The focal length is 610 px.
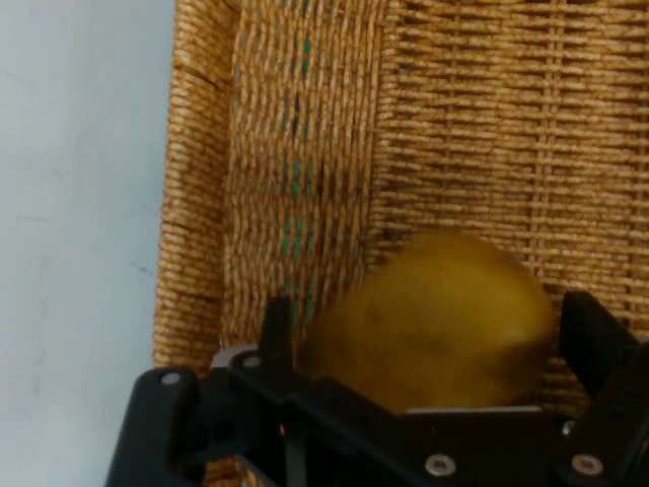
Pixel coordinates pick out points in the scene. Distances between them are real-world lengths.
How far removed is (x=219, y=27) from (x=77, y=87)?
128mm

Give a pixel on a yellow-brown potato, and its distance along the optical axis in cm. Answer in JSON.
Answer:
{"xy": [426, 345], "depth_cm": 16.4}

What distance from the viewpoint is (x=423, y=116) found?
0.221 metres

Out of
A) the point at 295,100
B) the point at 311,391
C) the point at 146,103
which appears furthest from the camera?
the point at 146,103

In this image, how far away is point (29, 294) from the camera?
292 millimetres

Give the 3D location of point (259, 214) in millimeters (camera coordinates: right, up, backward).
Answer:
(-23, 10, -209)

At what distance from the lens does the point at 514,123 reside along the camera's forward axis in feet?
0.701

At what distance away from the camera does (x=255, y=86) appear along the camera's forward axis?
0.677 ft

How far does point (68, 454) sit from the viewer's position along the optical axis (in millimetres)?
288

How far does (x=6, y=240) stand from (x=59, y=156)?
48mm

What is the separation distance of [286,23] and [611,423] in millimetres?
167

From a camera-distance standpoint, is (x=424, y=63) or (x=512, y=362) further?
(x=424, y=63)

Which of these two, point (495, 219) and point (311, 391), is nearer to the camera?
point (311, 391)

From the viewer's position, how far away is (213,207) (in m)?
0.190

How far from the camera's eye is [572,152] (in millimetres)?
207

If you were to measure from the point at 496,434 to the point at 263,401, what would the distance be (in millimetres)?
46

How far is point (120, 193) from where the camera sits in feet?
0.924

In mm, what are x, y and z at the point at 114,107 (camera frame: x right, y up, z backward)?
(-96, 62, -282)
